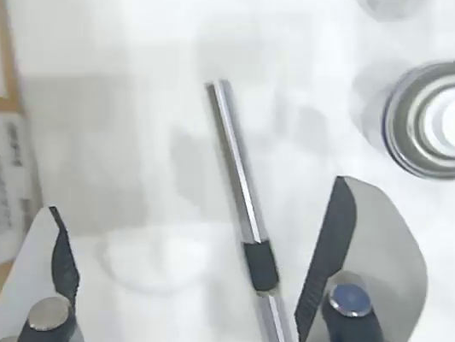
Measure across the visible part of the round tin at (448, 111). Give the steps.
Physical span: about 4.3 cm
Endpoints: (448, 61), (448, 180)
Span in the image = 180 - 61 = 119 px
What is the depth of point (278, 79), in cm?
25.0
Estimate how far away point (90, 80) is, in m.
0.29
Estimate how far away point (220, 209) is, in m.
0.28
